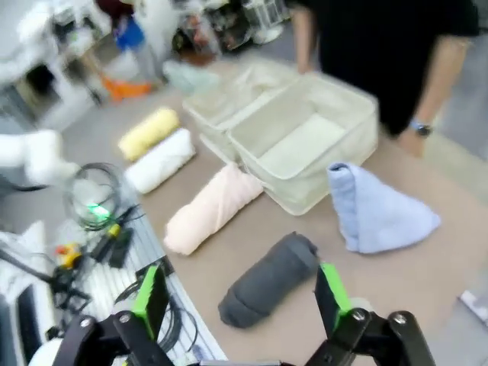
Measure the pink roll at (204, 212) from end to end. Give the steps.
Physical span ≈ 24.5 cm
Endpoints: (166, 246), (248, 174)
Span in pixels = sqrt((248 - 166)^2 + (246 - 174)^2) = 109 px
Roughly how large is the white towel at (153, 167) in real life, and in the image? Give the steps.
Physical span ≈ 20.9 cm
Endpoints: (132, 184), (191, 139)
Span in pixels = sqrt((191 - 132)^2 + (184 - 139)^2) = 74 px
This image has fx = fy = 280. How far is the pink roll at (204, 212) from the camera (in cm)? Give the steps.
Distance = focal length * physical span / span in pixels = 280 * 24.5 / 109 = 62.9 cm
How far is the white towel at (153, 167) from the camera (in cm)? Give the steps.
Distance = focal length * physical span / span in pixels = 280 * 20.9 / 74 = 79.1 cm
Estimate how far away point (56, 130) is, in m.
3.584
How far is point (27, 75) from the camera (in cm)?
281.7
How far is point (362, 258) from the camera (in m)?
0.484
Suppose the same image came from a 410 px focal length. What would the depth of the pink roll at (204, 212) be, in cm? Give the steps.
Distance = focal length * physical span / span in pixels = 410 * 24.5 / 109 = 92.2 cm
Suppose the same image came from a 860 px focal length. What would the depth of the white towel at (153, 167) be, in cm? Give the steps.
Distance = focal length * physical span / span in pixels = 860 * 20.9 / 74 = 242.9 cm
